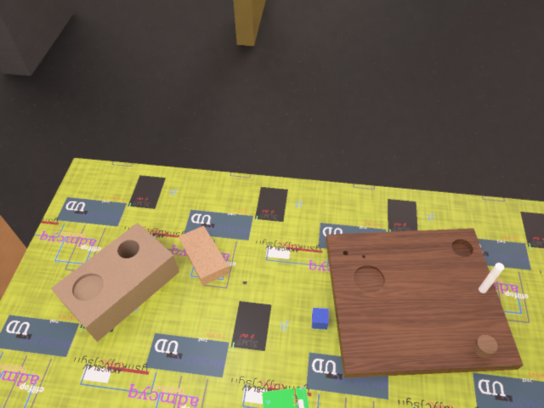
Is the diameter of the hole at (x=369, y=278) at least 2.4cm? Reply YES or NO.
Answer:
YES.
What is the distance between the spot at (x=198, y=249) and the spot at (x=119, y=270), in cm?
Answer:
11.5cm.
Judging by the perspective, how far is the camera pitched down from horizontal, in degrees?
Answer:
53°.
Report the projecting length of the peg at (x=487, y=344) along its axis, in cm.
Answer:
1.5cm.
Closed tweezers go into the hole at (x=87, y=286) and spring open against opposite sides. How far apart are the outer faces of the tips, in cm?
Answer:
3.9cm.
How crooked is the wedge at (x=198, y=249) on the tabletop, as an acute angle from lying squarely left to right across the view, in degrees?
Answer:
62°.
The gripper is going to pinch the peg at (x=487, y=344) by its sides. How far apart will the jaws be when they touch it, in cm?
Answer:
2.3cm.
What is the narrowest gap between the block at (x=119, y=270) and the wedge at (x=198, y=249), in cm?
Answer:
2.0cm.
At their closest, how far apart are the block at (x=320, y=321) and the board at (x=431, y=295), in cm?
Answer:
1.1cm.
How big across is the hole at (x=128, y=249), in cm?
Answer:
2.9cm.
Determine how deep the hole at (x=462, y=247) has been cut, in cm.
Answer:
1.1cm.
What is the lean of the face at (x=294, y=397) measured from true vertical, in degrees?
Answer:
90°.
